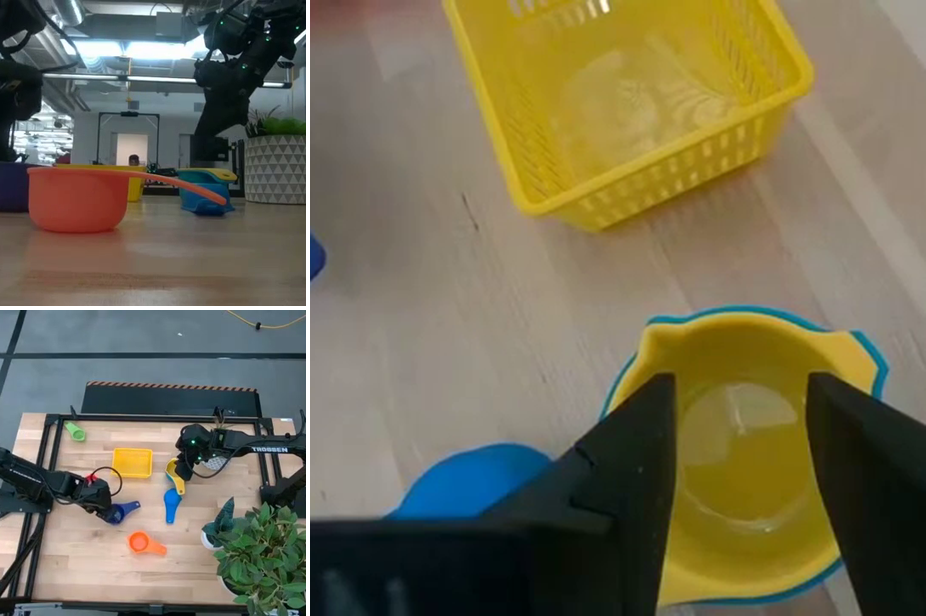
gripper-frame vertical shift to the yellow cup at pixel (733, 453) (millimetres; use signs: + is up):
-66
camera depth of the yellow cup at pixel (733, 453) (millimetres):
203
